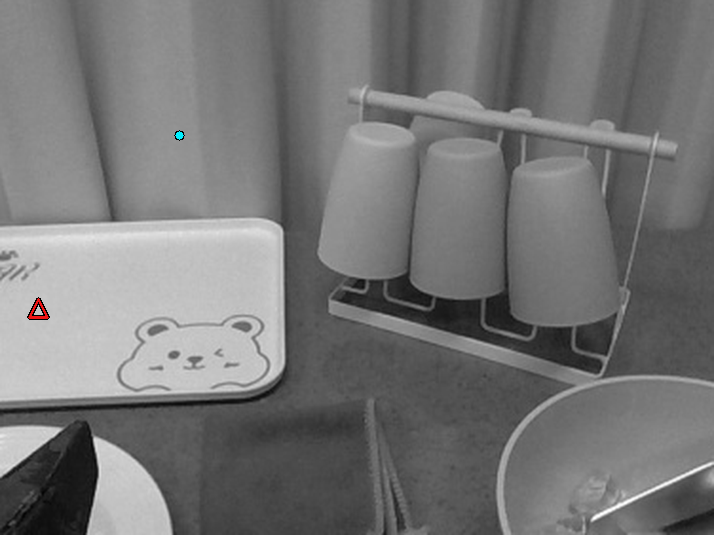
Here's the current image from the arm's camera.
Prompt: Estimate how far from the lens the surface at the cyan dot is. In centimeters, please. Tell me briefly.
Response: That's 72.3 centimeters.

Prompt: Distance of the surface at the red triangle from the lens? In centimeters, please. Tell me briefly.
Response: 65.7 centimeters.

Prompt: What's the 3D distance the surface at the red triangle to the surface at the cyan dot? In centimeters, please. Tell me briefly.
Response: Best guess: 20.8 centimeters.

